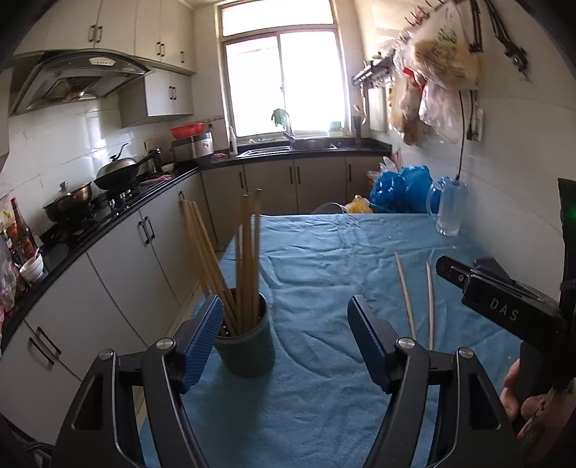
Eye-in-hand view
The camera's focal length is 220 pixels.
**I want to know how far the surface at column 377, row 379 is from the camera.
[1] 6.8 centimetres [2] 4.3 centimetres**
1

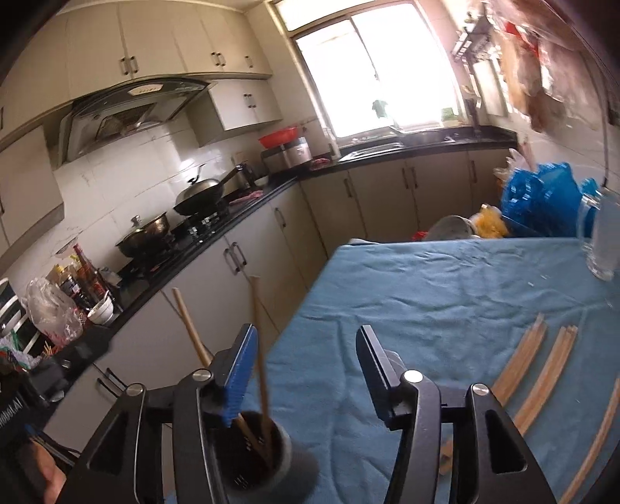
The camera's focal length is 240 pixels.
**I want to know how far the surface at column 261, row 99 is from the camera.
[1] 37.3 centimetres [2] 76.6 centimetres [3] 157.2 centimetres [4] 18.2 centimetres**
3

